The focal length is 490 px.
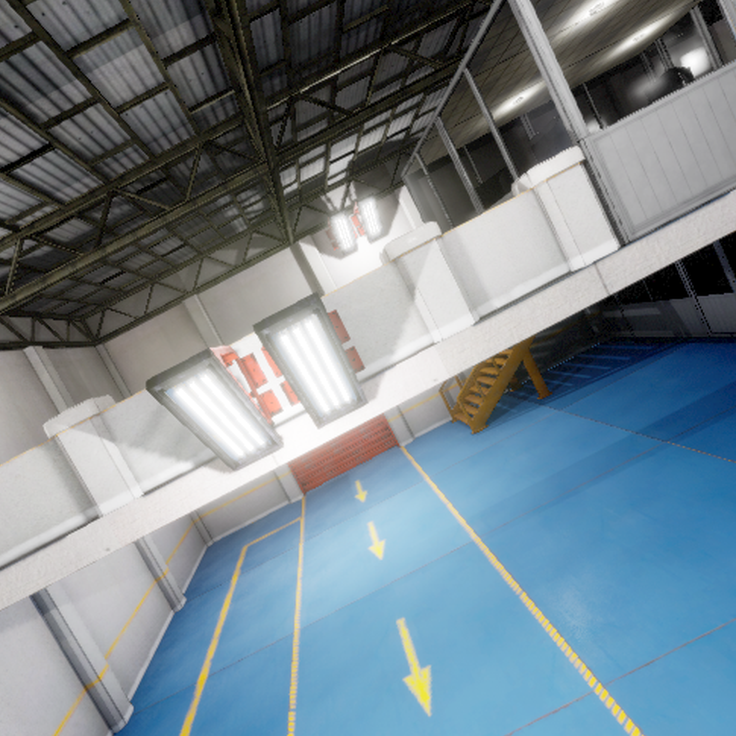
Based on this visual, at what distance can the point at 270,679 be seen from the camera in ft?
26.8

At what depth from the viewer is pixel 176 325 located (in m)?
16.3

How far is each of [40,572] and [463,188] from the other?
1631cm

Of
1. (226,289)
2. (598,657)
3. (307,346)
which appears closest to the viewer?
(307,346)

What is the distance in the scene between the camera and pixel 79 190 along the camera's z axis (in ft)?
27.7

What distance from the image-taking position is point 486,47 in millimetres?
6420

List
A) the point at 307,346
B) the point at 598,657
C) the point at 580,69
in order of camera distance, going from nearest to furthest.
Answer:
the point at 307,346, the point at 598,657, the point at 580,69

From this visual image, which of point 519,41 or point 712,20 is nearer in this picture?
point 519,41

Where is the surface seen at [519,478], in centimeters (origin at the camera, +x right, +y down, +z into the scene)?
(329, 246, 1105)

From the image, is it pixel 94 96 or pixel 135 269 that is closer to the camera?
pixel 94 96

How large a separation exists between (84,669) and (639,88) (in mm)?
22888

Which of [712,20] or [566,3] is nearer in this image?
[566,3]

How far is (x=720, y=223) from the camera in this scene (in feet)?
18.3

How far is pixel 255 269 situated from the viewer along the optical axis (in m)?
16.5

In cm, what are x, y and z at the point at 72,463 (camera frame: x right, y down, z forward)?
(-316, 102, 489)

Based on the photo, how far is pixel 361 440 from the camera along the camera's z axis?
17366 millimetres

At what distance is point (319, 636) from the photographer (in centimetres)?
872

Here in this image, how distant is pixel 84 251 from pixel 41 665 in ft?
28.2

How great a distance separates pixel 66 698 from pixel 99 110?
9.69m

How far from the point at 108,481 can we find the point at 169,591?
30.8ft

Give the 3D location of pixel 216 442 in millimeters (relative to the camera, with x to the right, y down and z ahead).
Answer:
(-1497, 729, 4611)

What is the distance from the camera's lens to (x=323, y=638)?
28.2ft

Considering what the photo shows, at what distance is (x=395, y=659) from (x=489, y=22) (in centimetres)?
855
